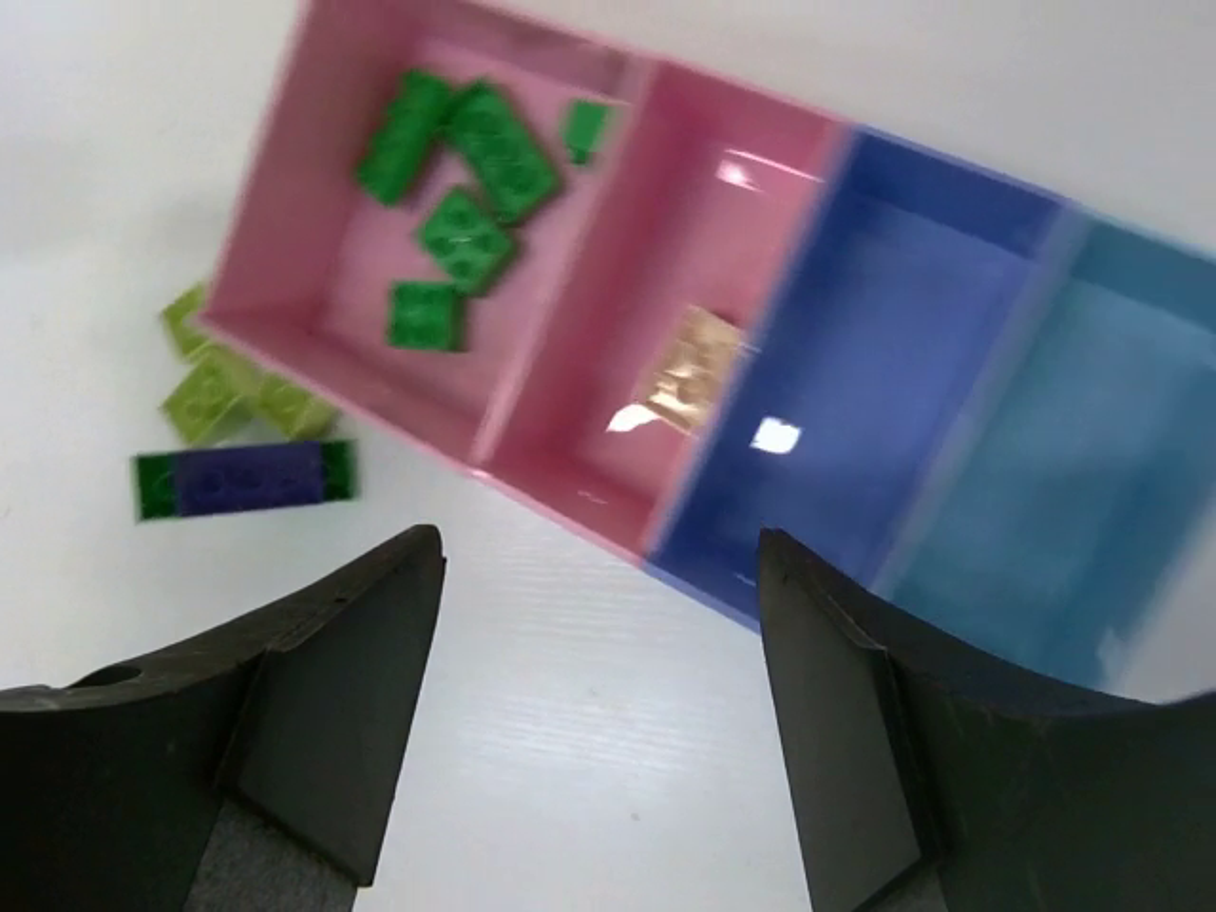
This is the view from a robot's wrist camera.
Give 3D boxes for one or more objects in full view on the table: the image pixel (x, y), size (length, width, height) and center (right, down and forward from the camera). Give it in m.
1. dark purple block: [213, 481]; [0.049, 0.030, 0.060]; [-0.165, 0.010, 0.367] m

